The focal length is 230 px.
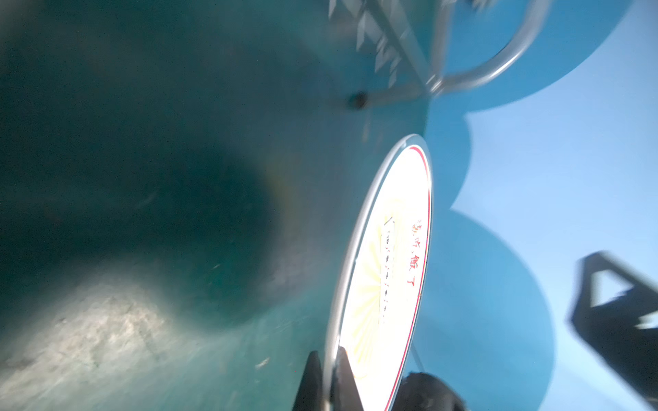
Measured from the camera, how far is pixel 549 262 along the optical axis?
496 mm

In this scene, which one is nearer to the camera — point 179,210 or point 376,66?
point 179,210

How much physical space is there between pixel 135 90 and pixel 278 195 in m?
0.095

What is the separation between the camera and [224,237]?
14.4 cm

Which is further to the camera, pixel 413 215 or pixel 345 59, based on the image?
pixel 345 59

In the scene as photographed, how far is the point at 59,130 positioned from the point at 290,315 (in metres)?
0.180

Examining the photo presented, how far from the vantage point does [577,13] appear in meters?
0.435

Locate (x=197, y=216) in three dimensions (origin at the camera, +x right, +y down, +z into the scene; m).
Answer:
(-0.070, -0.006, 0.128)

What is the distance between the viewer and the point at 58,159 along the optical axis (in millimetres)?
83

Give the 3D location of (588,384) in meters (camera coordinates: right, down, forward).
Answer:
(0.569, 0.311, 0.489)

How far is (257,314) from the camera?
0.581 feet

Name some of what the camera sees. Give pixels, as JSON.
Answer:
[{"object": "central sunburst plate", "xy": [385, 266]}]

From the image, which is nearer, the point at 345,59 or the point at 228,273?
the point at 228,273

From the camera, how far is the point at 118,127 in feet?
0.313

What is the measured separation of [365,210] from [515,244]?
607 mm

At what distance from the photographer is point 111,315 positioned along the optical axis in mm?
102

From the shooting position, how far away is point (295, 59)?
0.169m

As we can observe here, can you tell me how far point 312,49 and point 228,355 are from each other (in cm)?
22.3
